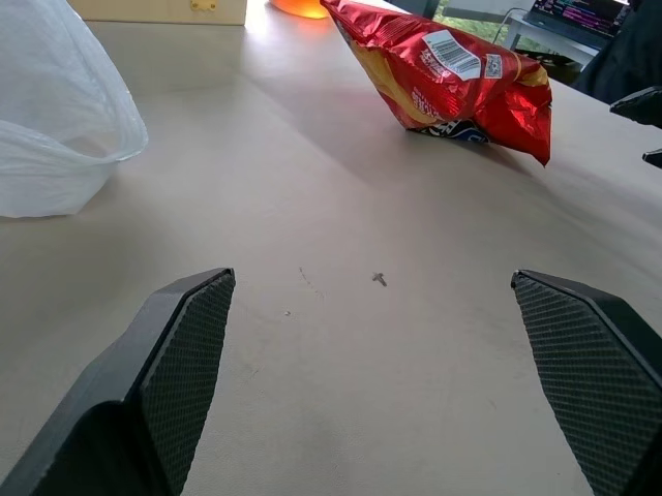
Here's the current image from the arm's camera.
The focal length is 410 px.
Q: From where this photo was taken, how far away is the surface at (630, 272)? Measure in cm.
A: 27.0 centimeters
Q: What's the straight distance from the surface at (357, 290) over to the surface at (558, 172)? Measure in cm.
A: 27.4 centimeters
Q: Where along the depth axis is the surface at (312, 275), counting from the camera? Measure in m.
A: 0.197 meters
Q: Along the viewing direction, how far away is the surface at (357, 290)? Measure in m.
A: 0.196 meters
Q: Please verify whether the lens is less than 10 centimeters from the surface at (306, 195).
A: nope
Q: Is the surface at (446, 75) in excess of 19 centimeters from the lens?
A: yep
